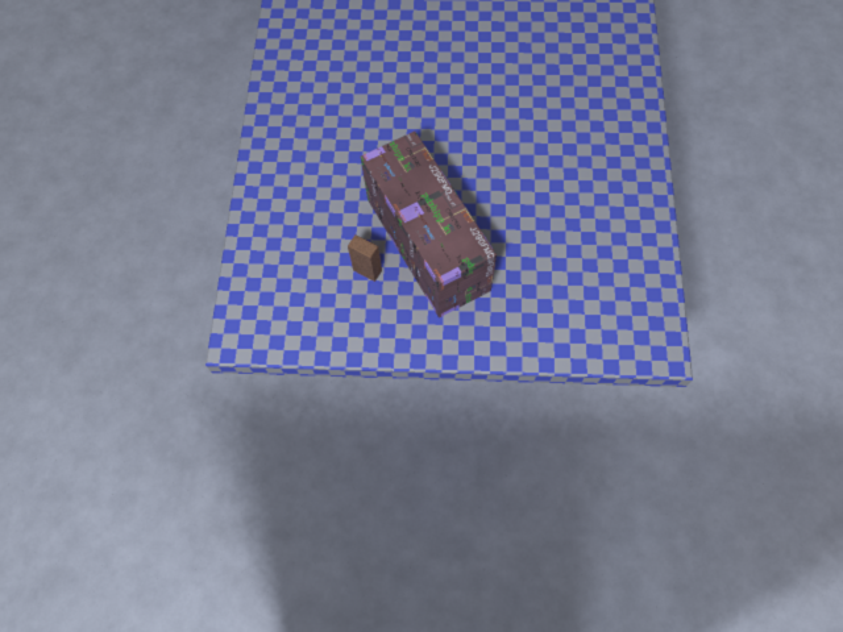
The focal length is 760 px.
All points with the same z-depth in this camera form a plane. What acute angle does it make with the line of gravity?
67°.
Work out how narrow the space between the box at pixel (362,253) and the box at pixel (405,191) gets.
0.03 m.
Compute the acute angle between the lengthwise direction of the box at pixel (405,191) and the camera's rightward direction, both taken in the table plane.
61°.
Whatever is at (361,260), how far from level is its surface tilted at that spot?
89°.
